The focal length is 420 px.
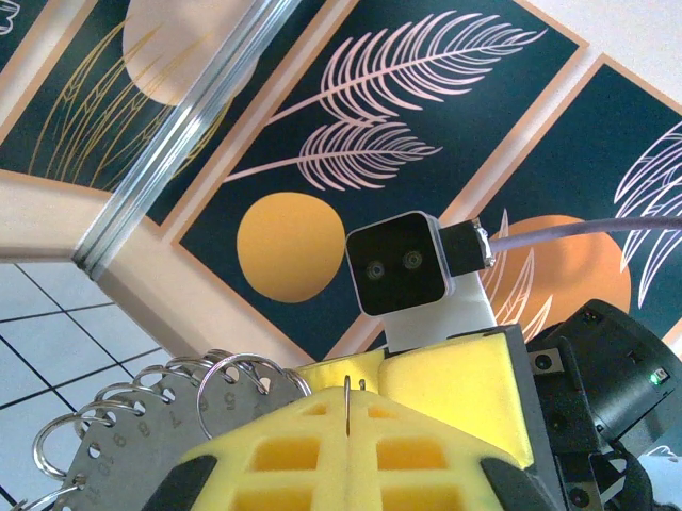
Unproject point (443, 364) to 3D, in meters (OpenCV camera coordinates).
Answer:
(0.027, 0.028, 0.108)

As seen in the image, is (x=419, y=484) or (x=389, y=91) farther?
(x=389, y=91)

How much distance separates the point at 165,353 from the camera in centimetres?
61.1

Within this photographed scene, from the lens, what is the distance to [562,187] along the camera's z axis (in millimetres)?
609

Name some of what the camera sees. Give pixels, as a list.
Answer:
- thin wire (348, 395)

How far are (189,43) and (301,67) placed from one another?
169 millimetres

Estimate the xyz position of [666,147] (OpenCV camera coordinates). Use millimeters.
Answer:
(460, -155, 586)

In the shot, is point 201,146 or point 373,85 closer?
point 373,85

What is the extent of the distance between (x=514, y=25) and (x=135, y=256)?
70.1cm

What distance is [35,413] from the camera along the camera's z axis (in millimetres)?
388

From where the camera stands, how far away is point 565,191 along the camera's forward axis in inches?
23.94

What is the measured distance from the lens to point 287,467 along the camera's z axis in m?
0.072

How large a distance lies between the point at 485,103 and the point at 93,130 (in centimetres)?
55.3

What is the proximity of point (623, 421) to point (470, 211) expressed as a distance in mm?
459

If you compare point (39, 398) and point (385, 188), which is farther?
point (385, 188)

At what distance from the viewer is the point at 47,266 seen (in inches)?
23.12

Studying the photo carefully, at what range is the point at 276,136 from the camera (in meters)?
0.675

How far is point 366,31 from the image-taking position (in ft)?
2.131
